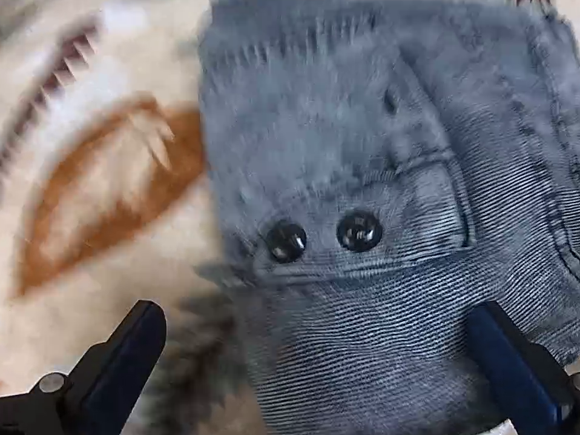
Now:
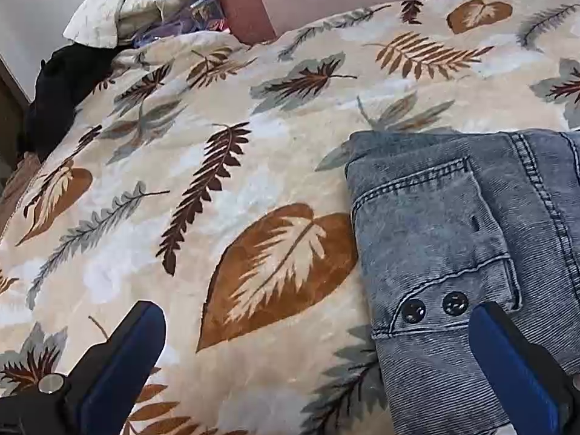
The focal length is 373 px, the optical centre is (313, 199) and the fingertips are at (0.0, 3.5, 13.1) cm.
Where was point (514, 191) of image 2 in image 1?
[450, 62]
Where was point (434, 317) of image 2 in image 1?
[322, 254]
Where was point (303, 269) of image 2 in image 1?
[140, 184]
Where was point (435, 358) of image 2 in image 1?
[327, 327]
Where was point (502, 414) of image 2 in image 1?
[456, 430]
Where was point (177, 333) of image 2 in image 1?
out of view
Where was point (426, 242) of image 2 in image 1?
[308, 127]
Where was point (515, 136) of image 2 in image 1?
[444, 1]
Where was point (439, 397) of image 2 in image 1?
[341, 398]
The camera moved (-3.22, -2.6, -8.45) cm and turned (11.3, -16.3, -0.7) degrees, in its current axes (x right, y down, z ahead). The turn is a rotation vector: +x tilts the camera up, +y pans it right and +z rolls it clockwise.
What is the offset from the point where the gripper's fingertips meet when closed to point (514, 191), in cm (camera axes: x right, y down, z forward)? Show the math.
Same point in image 1: (450, 62)
Lens distortion: too large to triangulate
Depth ~ 21.5 cm
Right of the camera ~ 12.9 cm
Down from the camera ~ -0.6 cm
From the fingertips = (right, down, depth) - fingertips = (12.9, -0.6, 21.5) - (0.0, 3.5, 13.1) = (12.9, -4.1, 8.4) cm
Between the fingers? no
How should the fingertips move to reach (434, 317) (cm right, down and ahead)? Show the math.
Same point in image 1: (322, 254)
Lens distortion: too large to triangulate
Depth ~ 19.0 cm
Right of the camera ~ 6.6 cm
Down from the camera ~ 6.5 cm
From the fingertips = (right, down, depth) - fingertips = (6.6, 6.5, 19.0) - (0.0, 3.5, 13.1) = (6.6, 3.0, 5.9) cm
Between the fingers? no
